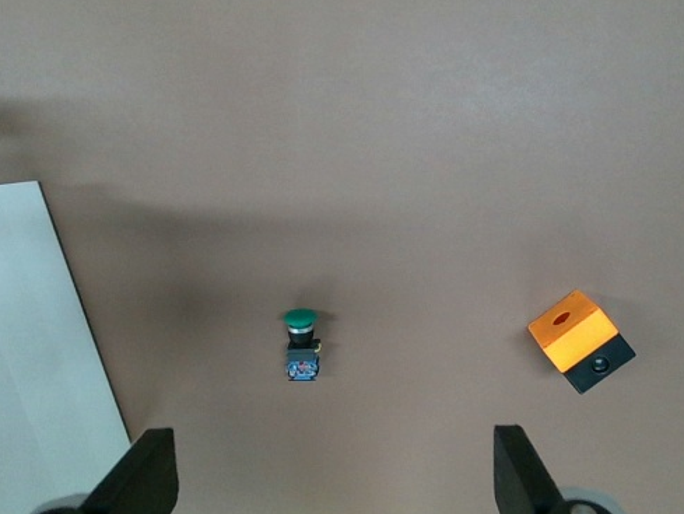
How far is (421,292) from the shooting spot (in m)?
0.628

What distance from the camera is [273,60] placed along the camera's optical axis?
23.09 inches

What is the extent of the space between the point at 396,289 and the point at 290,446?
244 millimetres

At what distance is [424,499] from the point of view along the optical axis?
2.255 feet

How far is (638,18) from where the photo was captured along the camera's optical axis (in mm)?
537

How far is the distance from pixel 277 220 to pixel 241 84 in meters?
0.155

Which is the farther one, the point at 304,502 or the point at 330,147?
the point at 304,502

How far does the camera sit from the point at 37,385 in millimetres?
567

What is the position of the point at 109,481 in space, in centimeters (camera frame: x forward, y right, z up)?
(12.3, -5.1, -4.9)

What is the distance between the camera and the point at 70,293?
2.147 feet

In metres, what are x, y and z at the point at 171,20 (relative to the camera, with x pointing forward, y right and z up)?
(0.588, -0.186, 0.258)

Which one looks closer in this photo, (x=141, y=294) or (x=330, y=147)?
(x=330, y=147)

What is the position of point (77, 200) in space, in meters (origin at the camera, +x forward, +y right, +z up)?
(0.645, -0.309, 0.066)

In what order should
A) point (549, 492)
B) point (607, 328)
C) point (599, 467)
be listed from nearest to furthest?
point (549, 492), point (607, 328), point (599, 467)

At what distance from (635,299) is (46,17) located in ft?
2.400

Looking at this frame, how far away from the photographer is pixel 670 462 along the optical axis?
642 millimetres

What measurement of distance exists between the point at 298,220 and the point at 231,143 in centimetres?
11.4

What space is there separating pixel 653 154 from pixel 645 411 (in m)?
0.303

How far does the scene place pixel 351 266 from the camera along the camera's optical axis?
630 mm

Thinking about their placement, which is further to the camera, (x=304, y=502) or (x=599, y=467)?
(x=304, y=502)

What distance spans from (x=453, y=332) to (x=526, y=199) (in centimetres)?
17.5

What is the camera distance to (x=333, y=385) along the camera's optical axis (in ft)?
2.184

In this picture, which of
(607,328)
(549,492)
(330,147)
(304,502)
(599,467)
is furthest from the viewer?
(304,502)
